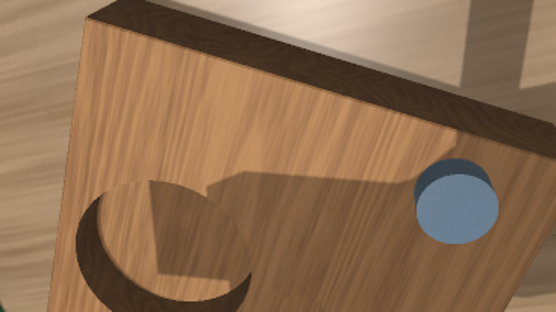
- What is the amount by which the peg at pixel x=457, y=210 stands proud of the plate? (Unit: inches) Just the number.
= 0.4
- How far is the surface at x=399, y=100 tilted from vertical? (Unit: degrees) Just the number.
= 0
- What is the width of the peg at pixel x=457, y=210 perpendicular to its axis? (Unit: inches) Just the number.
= 0.8
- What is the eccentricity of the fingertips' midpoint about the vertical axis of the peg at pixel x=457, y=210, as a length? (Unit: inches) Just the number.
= 2.1
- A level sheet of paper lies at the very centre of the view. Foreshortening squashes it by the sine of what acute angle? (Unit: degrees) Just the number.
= 65
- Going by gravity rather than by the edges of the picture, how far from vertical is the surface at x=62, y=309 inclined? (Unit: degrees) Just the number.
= 90
